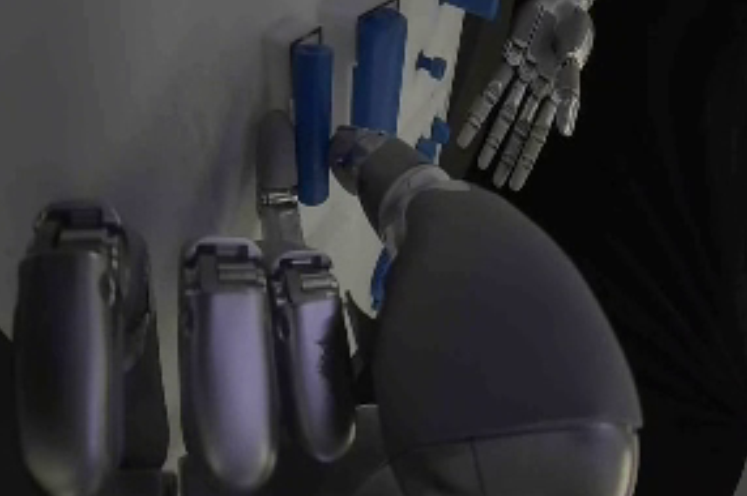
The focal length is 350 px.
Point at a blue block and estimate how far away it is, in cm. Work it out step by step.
Location: (374, 61)
Edge pixels: (356, 65), (403, 68)
Size in the image = sqrt((403 - 356)^2 + (68 - 65)^2) = 47 px
True size: about 2.1 cm
Depth = focal length * true size / size in the image = 350 * 2.1 / 47 = 15.6 cm
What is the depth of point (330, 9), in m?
0.145
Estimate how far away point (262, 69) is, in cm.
12.3
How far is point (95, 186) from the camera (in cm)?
8.0
